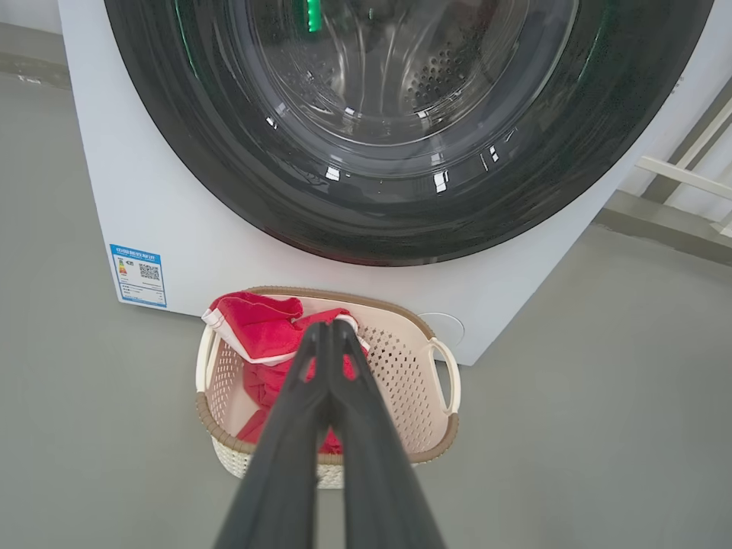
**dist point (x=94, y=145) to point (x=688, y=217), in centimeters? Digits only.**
162.3

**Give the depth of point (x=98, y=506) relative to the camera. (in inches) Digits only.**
14.4

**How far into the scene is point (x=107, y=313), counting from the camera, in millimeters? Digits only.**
523

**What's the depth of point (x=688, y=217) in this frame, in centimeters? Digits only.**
126.6

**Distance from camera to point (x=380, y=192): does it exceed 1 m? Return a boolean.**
False

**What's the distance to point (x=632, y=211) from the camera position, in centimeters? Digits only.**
122.4

